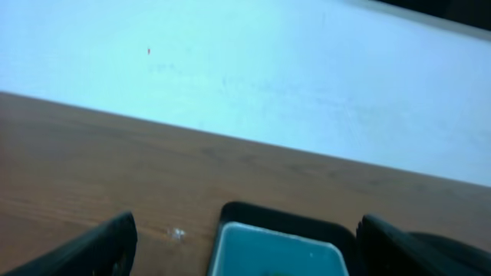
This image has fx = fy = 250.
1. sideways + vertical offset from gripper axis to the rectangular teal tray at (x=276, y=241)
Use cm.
right: 4.0, then down: 20.3
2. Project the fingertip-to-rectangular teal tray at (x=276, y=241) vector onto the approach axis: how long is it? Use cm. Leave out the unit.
17.0
